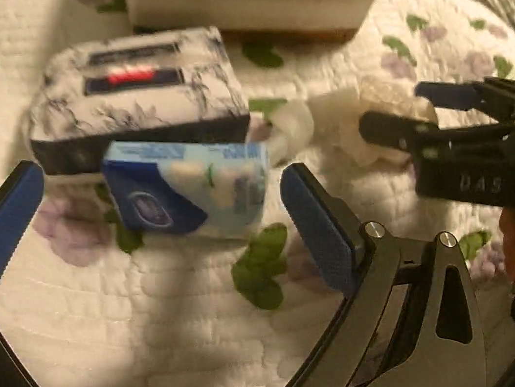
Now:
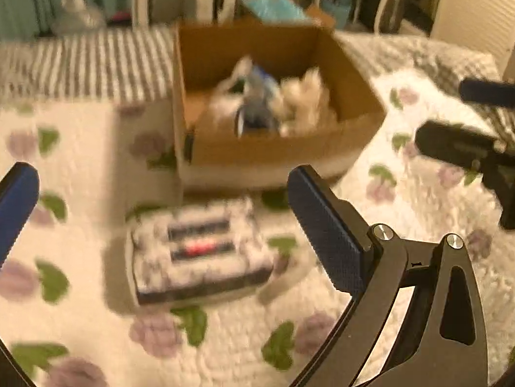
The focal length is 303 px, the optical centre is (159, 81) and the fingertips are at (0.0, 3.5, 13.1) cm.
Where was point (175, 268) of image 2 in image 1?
[86, 105]
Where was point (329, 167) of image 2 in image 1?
[331, 11]
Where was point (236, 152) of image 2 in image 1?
out of view
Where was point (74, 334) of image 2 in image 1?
out of view
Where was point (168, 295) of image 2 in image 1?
[74, 146]
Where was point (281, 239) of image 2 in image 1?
[266, 102]
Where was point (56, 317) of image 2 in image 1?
out of view
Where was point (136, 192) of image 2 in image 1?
[77, 38]
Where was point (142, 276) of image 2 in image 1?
[40, 118]
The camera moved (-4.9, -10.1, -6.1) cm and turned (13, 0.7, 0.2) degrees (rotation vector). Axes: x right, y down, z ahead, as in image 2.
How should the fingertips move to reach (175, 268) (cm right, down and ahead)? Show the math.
Same point in image 1: (86, 105)
Lens distortion: noticeable, but triangulation still works here
With the camera's turn undone = (86, 105) rotated by (-13, -0.7, -0.2) degrees = (79, 177)
Disparity in x = 79 - 175 = -96 px
Pixels from centre = 79 - 159 = -80 px
Depth = (focal length * move right - pixels from centre * move ahead) / disparity = (303 * (-4.9) - (-80) * (-6.1)) / (-96) = (-1484.7 - 488) / (-96) = -1972.7 / (-96) = 20.5 cm
Right of the camera: about 1.3 cm
Down from the camera: about 14.7 cm
Offset = (right, down, depth) - fingertips = (1.3, 14.7, 20.5) - (0.0, 3.5, 13.1) = (1.3, 11.2, 7.4) cm
Is that point where the fingertips would close? no
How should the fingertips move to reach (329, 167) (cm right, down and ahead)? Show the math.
Same point in image 1: (331, 11)
Lens distortion: too large to triangulate
Estimated depth: about 28.1 cm
Right of the camera: about 18.5 cm
Down from the camera: about 9.3 cm
Offset = (right, down, depth) - fingertips = (18.5, 9.3, 28.1) - (0.0, 3.5, 13.1) = (18.5, 5.8, 15.0) cm
Is that point where the fingertips would close? no
